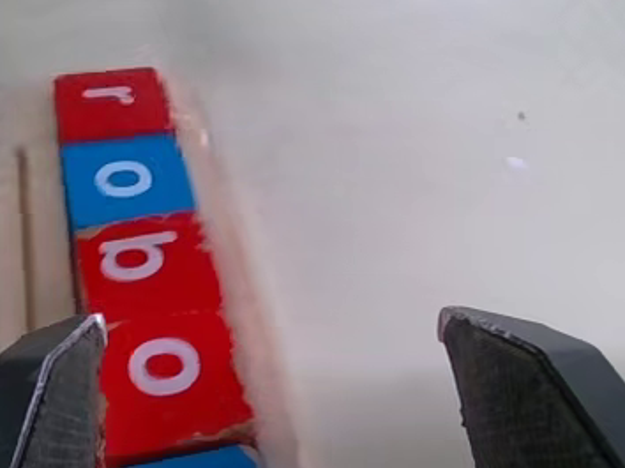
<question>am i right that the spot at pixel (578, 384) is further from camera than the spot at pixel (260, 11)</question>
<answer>no</answer>
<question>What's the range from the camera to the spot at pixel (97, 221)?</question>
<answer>165 millimeters</answer>
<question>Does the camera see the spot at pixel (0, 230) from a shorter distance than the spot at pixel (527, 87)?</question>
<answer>yes</answer>
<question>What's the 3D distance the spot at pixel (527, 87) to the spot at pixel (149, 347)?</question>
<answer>159 millimeters</answer>
